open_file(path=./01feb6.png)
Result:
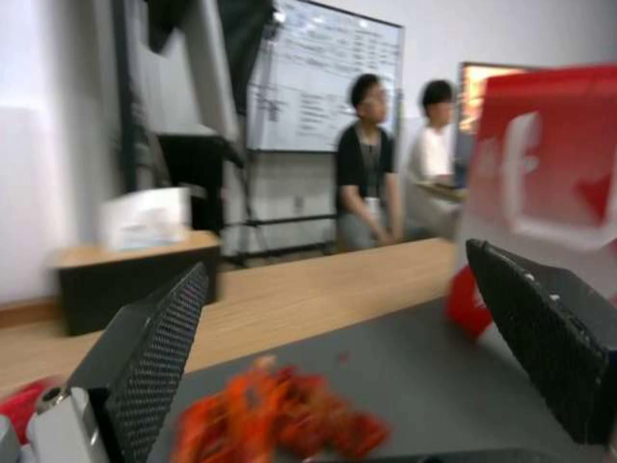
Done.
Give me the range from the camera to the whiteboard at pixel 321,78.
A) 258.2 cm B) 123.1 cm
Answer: A
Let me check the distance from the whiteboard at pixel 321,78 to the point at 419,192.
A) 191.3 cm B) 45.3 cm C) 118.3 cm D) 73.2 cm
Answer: C
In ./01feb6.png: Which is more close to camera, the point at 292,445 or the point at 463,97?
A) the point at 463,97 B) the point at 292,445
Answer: B
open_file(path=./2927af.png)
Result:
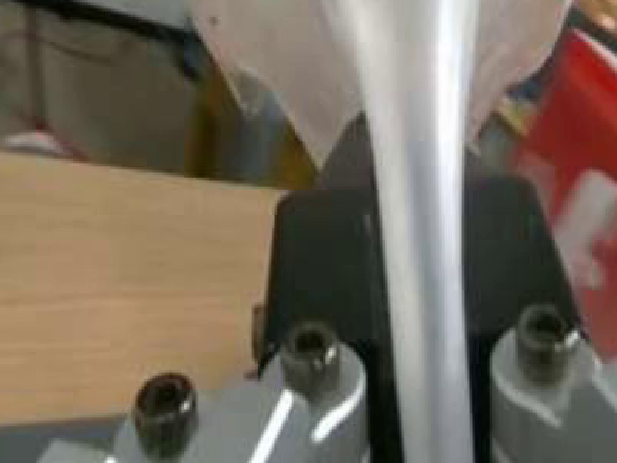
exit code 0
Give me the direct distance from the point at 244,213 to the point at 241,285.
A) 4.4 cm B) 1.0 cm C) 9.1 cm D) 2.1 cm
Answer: C
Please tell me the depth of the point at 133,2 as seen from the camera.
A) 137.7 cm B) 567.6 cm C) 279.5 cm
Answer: C
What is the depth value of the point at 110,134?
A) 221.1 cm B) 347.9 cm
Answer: A
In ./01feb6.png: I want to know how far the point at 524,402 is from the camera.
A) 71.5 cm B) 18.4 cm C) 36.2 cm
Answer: C
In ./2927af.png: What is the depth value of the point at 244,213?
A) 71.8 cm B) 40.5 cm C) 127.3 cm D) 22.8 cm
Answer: A
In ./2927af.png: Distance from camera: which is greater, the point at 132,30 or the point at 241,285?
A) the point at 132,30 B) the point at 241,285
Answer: A
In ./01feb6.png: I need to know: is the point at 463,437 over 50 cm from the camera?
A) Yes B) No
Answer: B
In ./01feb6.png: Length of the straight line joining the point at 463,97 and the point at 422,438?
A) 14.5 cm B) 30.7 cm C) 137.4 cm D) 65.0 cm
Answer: C
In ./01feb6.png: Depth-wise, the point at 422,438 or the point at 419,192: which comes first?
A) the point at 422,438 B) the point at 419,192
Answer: A
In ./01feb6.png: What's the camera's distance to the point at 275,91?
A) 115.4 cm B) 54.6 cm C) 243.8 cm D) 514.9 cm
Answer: C
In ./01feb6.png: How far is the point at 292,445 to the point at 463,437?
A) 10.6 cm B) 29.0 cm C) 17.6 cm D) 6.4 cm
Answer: C
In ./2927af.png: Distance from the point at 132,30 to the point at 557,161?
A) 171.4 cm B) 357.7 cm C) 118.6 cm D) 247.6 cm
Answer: D
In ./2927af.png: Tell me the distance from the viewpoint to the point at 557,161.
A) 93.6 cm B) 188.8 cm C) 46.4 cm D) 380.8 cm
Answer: C
